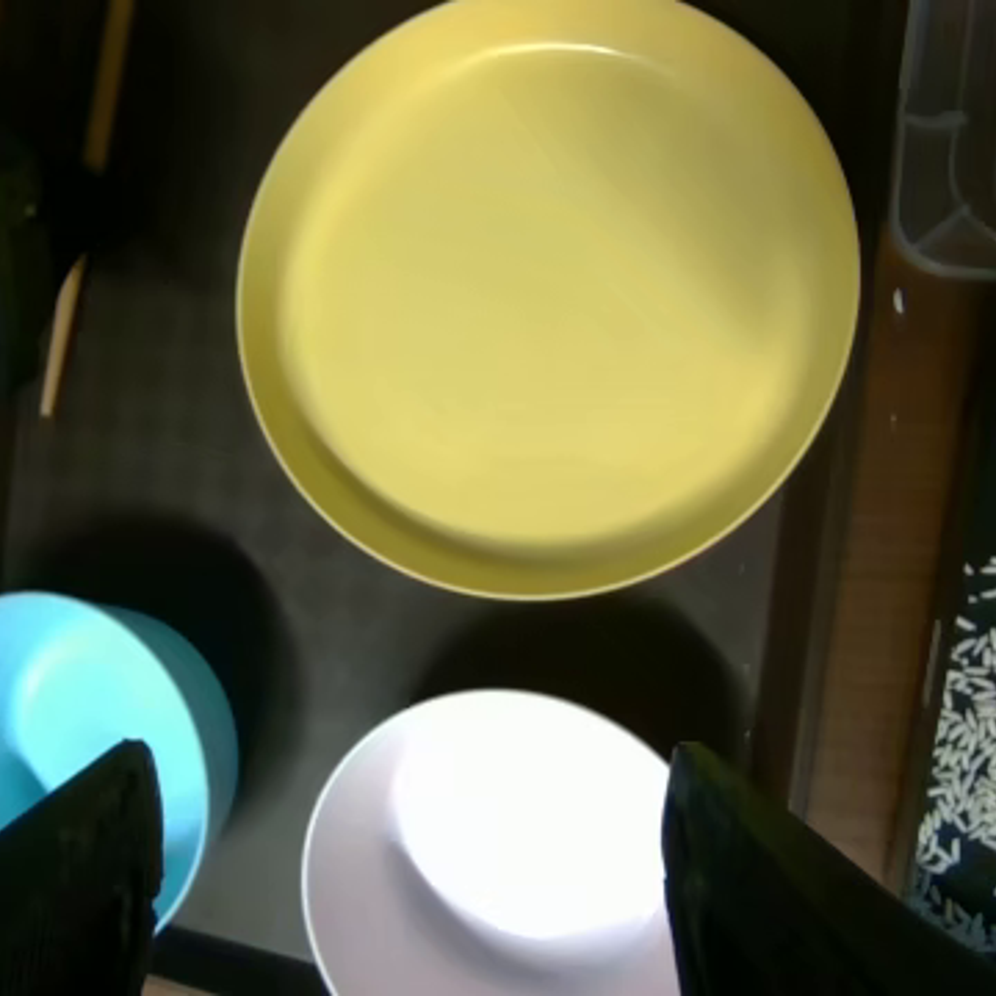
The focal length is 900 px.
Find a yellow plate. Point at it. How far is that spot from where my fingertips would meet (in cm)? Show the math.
Where the fingertips would meet: at (399, 823), depth ≈ 9.5 cm
Yellow plate: at (549, 272), depth ≈ 28.2 cm
Forward = object depth - fingertip depth = 28.2 - 9.5 = 18.7 cm
Right of the fingertips ≈ 4.7 cm
Down from the fingertips ≈ -10.4 cm
Total distance = √(forward² + right² + down²) = √(18.7² + 4.7² + (-10.4)²) = 21.9 cm
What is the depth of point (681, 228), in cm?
27.0
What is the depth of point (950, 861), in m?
0.255
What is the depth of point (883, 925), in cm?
6.4
